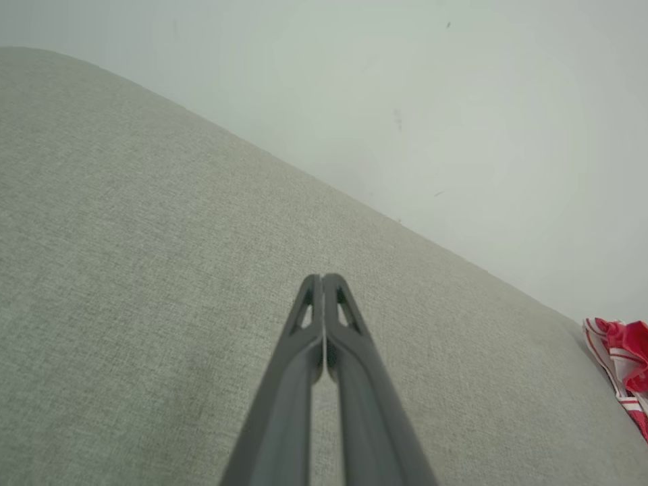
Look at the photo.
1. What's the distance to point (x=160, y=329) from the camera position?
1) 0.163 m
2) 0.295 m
1) 0.163 m
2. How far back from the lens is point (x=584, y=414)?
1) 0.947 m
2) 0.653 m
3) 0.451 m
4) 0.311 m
4) 0.311 m
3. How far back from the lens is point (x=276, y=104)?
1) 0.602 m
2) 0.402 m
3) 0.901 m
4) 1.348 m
1) 0.602 m
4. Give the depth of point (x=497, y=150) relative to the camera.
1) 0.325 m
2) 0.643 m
2) 0.643 m
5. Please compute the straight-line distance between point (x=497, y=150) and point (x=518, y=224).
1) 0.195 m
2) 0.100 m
1) 0.195 m
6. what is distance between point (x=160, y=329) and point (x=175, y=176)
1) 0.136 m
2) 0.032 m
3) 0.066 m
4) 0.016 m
1) 0.136 m
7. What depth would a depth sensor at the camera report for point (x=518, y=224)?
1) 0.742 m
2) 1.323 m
1) 0.742 m
